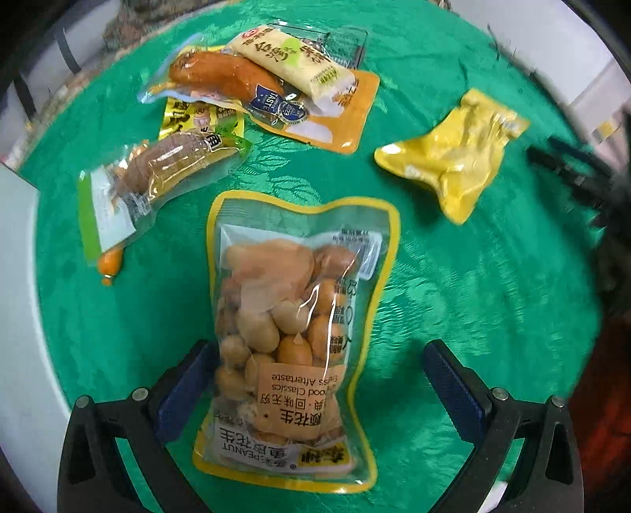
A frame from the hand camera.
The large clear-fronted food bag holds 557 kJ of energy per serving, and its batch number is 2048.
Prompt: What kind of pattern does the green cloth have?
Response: The green cloth has a tone-on-tone pattern of leaves and flowers.

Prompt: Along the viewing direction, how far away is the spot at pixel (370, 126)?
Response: Roughly 145 mm from the viewpoint.

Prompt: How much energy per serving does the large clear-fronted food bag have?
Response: It has 557 kJ of energy per serving.

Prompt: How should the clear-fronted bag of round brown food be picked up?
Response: Grip it gently by its sides

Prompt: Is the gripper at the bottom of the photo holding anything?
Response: No, its jaws are open on either side of the large food bag and it isn't holding anything.

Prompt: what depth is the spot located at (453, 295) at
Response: Roughly 125 mm.

